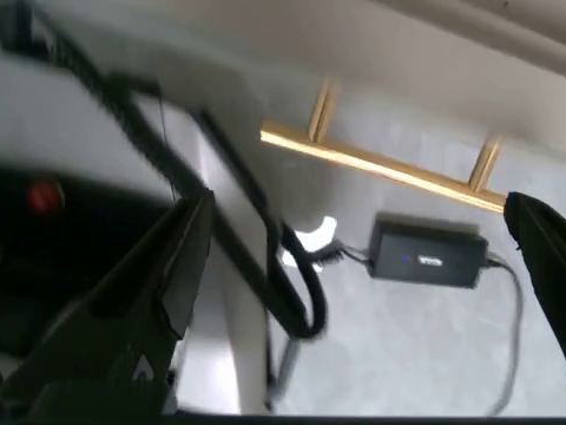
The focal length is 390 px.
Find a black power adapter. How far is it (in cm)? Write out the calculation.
Position in the image: (426, 252)
Endpoints: (371, 245), (486, 258)
Size in pixels = √((486 − 371)² + (258 − 245)²) = 116 px
Real size ≈ 24.3 cm
Distance from the camera = focal length × real size ÷ size in pixels = 390 × 24.3 ÷ 116 = 81.7 cm
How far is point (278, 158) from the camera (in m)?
0.716
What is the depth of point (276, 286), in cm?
50.7
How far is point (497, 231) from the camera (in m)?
0.808
